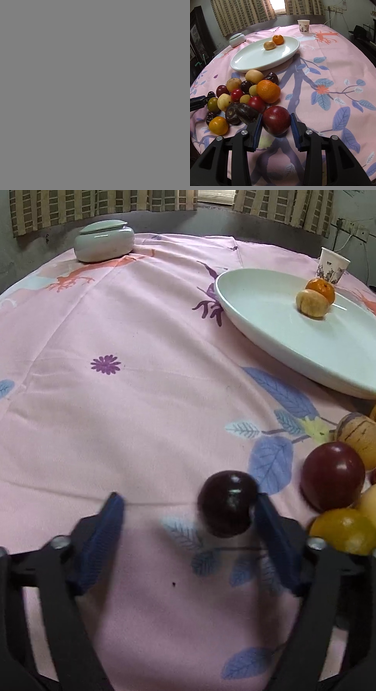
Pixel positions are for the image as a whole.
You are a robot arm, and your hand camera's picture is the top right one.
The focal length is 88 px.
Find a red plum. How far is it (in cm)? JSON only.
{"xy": [276, 120], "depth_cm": 9.9}
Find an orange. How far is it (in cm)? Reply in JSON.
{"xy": [277, 39], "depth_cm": 30.7}
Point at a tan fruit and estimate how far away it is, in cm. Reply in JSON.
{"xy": [269, 45], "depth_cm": 29.8}
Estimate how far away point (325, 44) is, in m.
0.263
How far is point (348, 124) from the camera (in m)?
0.097
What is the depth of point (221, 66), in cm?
36.7
